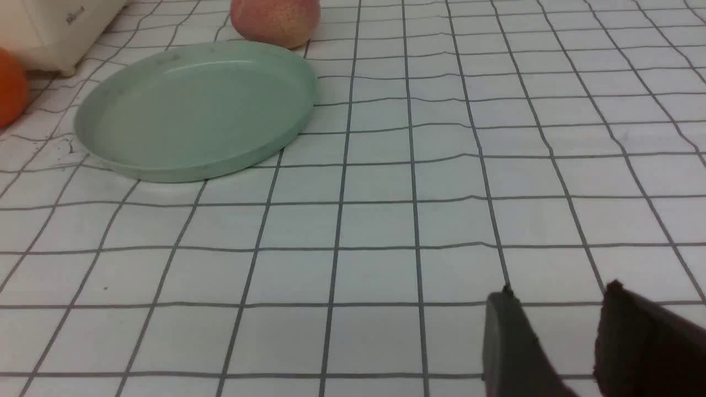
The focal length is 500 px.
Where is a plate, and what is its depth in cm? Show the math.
Pixel: (197, 112)
Endpoints: (79, 142), (315, 82)
Size in pixels = sqrt((315 - 79)^2 + (142 - 82)^2) = 244 px
Real size ≈ 18.2 cm
Distance from the camera = focal length * real size / size in pixels = 500 * 18.2 / 244 = 37.3 cm
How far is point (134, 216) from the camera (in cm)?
32.5
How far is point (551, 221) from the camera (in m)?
0.297
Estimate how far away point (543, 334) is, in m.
0.245
